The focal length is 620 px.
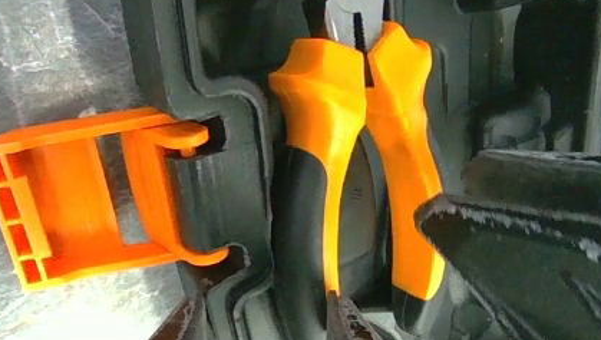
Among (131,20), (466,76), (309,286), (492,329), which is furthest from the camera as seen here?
(492,329)

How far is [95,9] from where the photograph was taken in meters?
0.142

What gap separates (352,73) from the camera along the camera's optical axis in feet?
0.463

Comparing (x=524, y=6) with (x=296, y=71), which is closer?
(x=296, y=71)

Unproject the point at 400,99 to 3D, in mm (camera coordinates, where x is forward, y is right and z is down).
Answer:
(153, 24, -17)

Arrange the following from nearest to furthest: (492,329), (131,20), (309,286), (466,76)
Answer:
1. (131,20)
2. (309,286)
3. (466,76)
4. (492,329)

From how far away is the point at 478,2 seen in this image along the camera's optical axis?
189 millimetres

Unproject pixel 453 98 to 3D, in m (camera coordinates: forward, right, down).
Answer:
(0.206, 0.049, -0.023)

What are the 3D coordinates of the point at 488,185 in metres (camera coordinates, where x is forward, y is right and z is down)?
(0.155, 0.046, 0.004)

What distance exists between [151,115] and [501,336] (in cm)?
17.8

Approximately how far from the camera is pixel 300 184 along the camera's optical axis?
0.143m

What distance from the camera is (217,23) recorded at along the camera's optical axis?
0.136 metres

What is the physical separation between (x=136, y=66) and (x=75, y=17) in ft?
0.080

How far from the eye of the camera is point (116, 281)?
0.162m

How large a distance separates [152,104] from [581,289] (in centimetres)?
9.4

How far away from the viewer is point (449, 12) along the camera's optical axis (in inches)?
7.69

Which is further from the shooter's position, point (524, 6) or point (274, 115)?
point (524, 6)

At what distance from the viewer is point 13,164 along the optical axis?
131 millimetres

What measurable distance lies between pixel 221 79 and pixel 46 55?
0.138 ft

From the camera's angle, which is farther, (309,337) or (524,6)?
(524,6)

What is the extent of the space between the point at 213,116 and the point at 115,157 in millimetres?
35

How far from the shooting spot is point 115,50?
0.483ft

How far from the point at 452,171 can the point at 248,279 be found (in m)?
0.090
